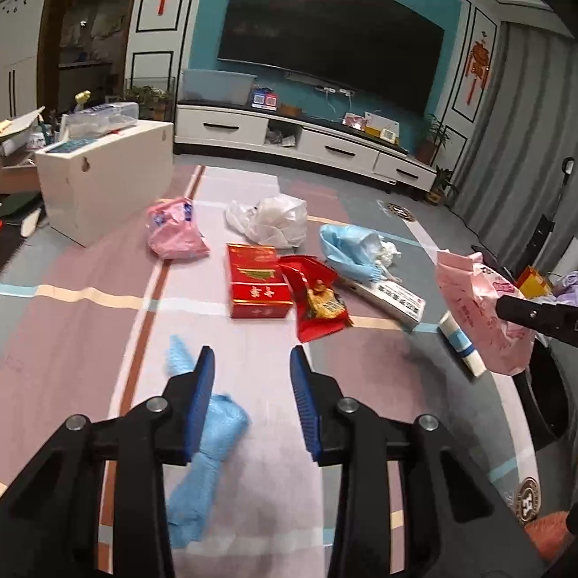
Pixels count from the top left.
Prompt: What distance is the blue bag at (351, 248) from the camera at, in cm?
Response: 28.6

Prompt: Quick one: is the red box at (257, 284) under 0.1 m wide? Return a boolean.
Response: True

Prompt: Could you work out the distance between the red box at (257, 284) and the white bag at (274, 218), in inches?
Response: 3.7

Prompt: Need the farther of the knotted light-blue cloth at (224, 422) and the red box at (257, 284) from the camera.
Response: red box

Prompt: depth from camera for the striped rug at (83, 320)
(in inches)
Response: 8.6

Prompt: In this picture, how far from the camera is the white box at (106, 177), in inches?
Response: 10.7

